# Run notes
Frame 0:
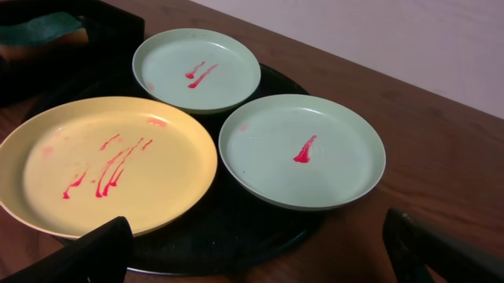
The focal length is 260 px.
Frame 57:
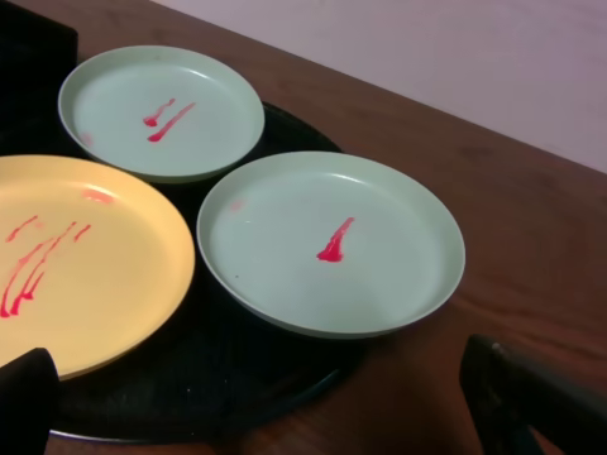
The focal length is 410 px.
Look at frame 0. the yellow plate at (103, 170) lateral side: left
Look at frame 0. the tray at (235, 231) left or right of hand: left
